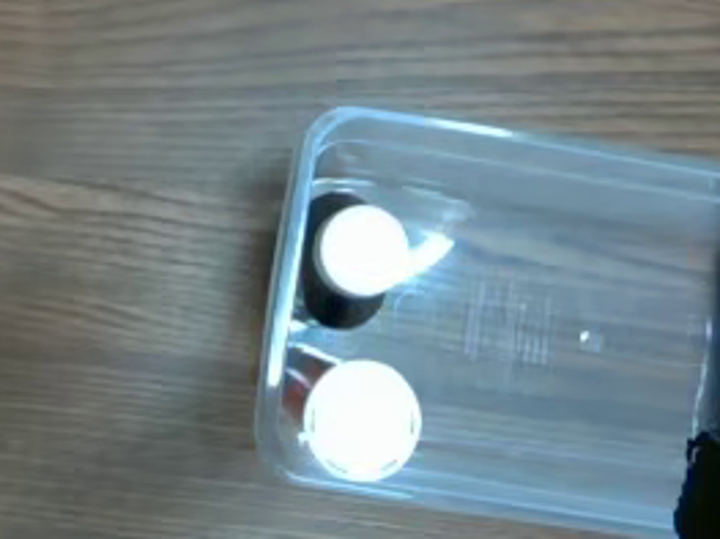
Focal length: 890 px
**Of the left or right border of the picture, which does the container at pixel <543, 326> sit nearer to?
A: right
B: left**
A: right

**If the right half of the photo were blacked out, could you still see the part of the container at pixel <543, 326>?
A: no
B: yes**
A: no

